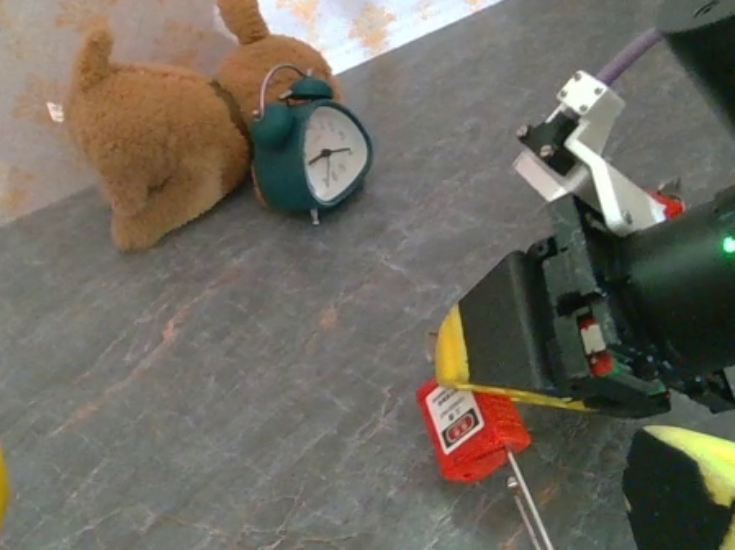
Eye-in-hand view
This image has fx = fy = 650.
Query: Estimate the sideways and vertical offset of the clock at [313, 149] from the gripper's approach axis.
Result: Right by 0.6 cm and down by 8.9 cm
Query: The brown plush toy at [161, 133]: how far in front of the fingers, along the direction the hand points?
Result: 40.5 cm
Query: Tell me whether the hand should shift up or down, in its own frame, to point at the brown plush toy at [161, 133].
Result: Down
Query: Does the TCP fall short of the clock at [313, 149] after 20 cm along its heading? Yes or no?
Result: Yes
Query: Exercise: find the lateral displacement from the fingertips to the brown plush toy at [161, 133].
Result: Left by 11.1 cm
